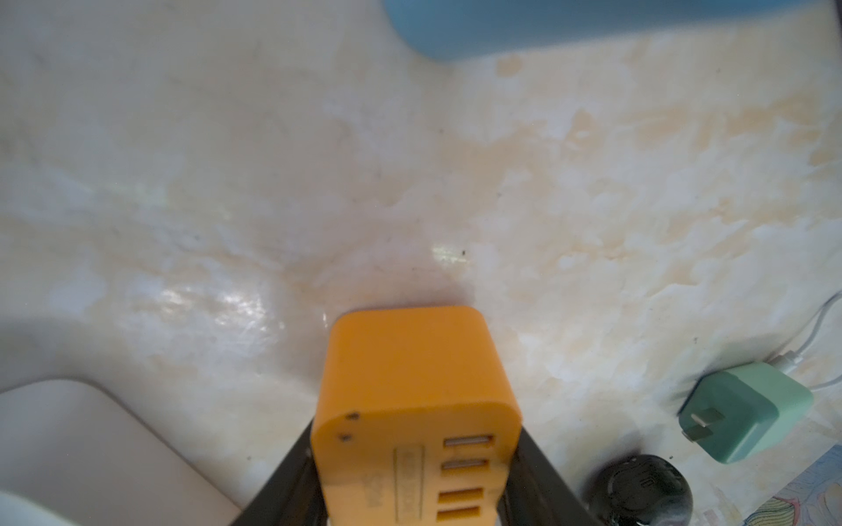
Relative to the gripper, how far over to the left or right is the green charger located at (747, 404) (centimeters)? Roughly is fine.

right: 17 cm

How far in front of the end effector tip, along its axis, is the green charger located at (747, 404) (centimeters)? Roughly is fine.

4 cm

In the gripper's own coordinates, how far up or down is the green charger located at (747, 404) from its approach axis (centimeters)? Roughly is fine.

down: 4 cm

